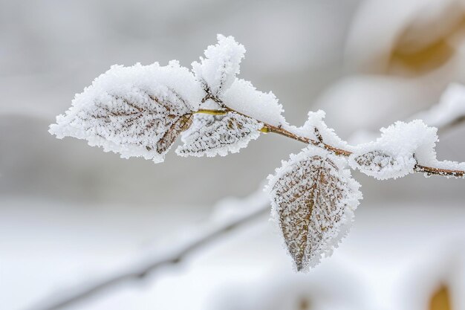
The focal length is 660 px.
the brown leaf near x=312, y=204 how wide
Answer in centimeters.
That'd be about 2.6 centimeters.

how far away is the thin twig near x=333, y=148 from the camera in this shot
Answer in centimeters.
It's roughly 20.6 centimeters from the lens.

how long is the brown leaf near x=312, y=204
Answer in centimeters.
3.6 centimeters.

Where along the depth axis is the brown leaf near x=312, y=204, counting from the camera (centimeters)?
About 20.3 centimeters.

